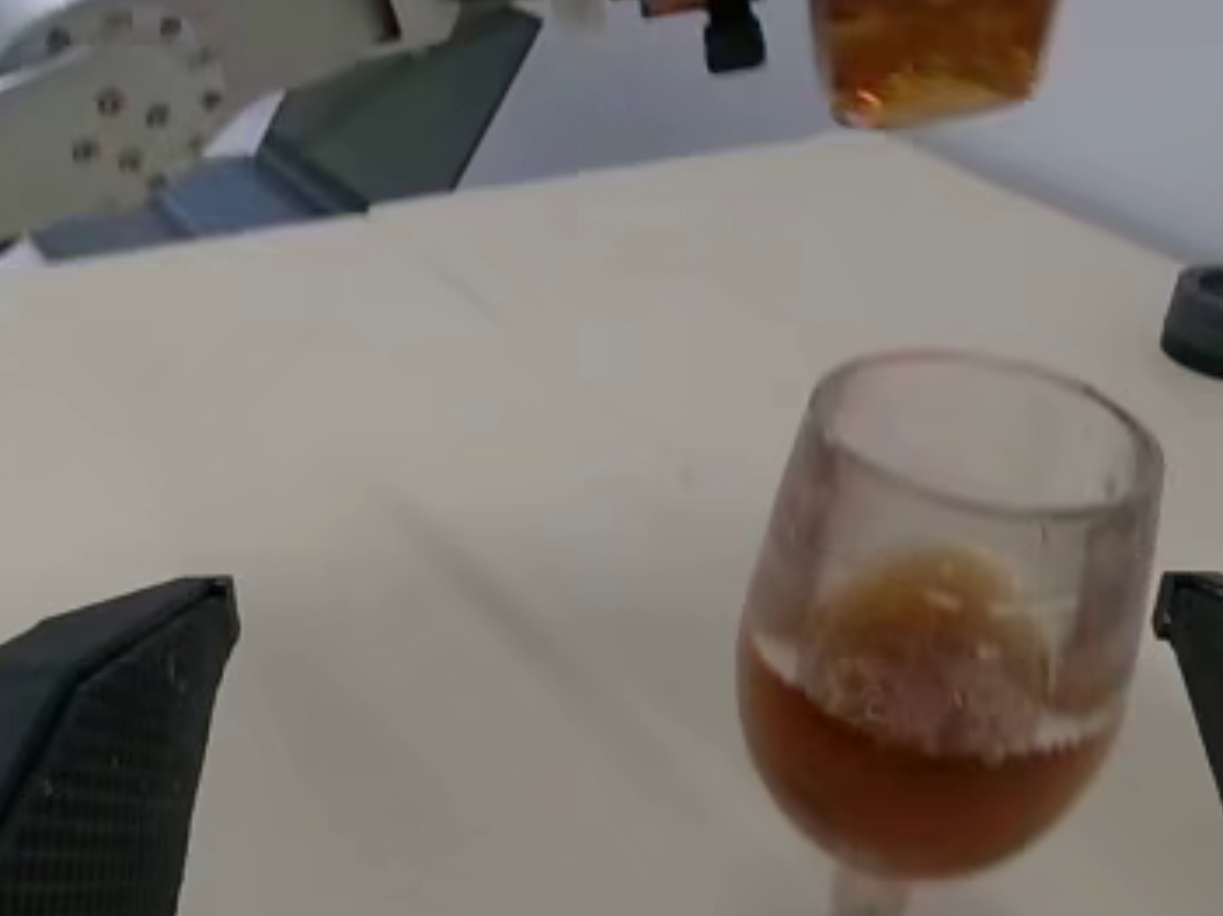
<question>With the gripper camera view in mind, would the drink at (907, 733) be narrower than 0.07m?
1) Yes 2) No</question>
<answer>1</answer>
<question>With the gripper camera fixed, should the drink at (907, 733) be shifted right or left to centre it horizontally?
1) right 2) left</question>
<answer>2</answer>
